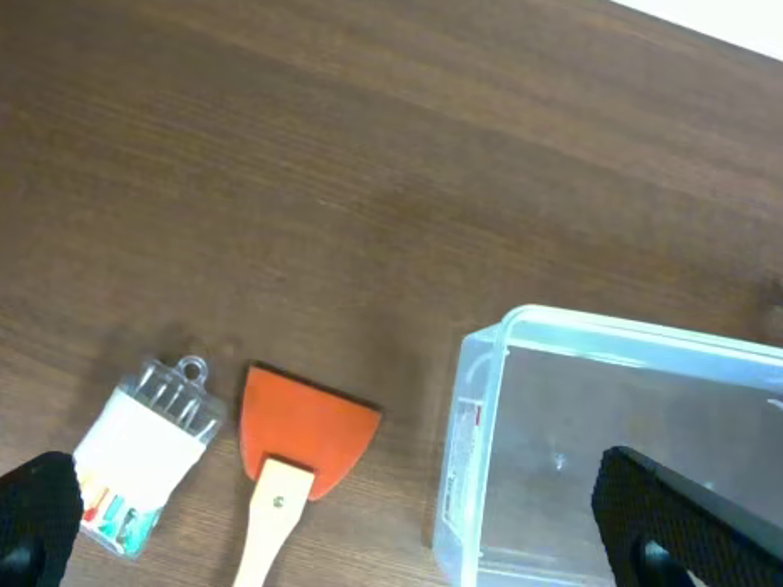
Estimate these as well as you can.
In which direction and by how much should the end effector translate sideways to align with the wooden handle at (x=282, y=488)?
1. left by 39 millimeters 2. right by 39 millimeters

1

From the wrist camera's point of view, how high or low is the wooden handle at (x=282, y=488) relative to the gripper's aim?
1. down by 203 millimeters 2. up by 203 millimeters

1

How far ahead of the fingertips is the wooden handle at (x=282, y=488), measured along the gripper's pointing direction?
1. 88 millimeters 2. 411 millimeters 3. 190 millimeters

3

